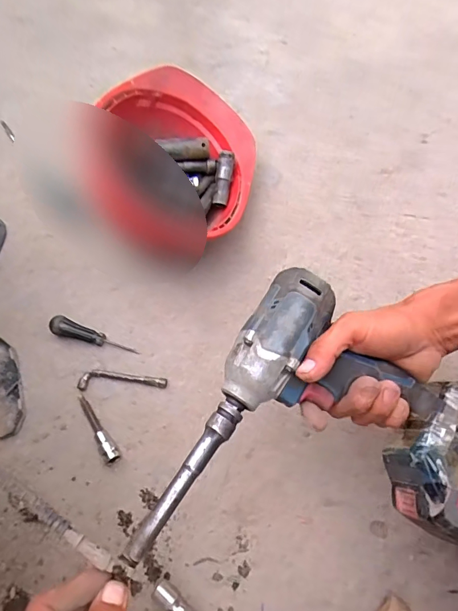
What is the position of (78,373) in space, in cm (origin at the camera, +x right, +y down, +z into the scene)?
(-20.0, 9.0, 57.1)

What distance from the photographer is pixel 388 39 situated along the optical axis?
31.01 inches

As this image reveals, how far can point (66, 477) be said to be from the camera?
1.714 feet

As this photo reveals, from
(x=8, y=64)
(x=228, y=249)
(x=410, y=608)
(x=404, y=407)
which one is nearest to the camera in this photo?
(x=404, y=407)

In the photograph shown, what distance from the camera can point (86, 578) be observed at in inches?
11.46

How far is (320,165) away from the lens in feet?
2.28

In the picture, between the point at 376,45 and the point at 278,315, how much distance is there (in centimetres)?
69.5

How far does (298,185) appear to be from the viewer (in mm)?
689

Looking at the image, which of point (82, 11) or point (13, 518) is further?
point (82, 11)

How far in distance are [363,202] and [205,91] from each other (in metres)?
0.29

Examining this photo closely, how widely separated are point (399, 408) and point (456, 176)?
0.47 meters

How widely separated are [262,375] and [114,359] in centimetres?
29.5

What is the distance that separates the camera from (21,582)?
48.0cm

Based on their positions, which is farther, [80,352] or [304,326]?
[80,352]

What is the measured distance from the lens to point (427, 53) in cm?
76.8

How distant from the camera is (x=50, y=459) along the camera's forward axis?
20.96 inches

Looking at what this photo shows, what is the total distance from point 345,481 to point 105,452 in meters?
0.29

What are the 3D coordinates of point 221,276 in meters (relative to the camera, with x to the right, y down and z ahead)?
(-0.010, -0.042, 0.625)

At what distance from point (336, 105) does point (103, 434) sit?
65.0 centimetres

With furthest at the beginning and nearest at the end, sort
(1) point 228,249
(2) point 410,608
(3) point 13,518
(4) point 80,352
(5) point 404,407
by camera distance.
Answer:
(1) point 228,249 → (4) point 80,352 → (3) point 13,518 → (2) point 410,608 → (5) point 404,407

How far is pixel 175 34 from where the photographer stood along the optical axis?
83.4 centimetres

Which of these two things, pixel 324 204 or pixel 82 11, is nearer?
pixel 324 204

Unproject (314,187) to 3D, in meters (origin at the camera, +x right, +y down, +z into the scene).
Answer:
(0.136, -0.188, 0.687)
